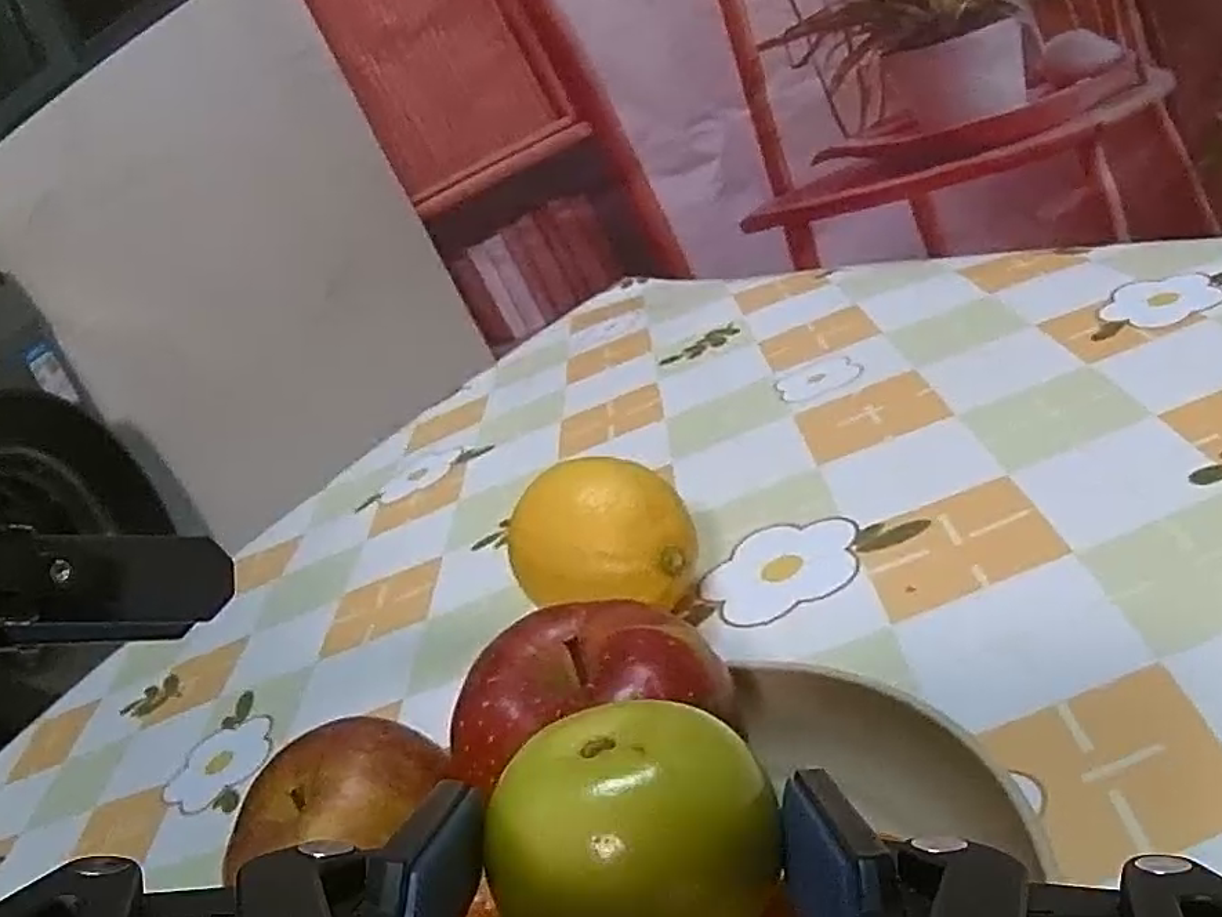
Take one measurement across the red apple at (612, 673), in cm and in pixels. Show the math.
Real size ≈ 5.8 cm
Endpoints: (453, 719), (707, 647)
Apparent size = √((707 − 453)² + (719 − 647)²) = 264 px
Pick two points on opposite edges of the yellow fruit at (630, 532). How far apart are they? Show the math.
Real size ≈ 6.0 cm
Endpoints: (508, 530), (696, 534)
Apparent size = √((696 − 508)² + (534 − 530)²) = 188 px
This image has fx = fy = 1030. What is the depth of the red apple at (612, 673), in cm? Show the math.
Depth = focal length × real size ÷ apparent size = 1030 × 5.8 ÷ 264 = 22.6 cm
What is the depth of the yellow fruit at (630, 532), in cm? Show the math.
Depth = focal length × real size ÷ apparent size = 1030 × 6.0 ÷ 188 = 32.9 cm
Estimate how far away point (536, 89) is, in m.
0.882
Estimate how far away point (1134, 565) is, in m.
0.254
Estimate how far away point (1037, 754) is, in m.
0.217
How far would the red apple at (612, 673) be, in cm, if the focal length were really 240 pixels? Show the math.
Depth = focal length × real size ÷ apparent size = 240 × 5.8 ÷ 264 = 5.3 cm
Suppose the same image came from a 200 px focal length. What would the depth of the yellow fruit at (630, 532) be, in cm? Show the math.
Depth = focal length × real size ÷ apparent size = 200 × 6.0 ÷ 188 = 6.4 cm
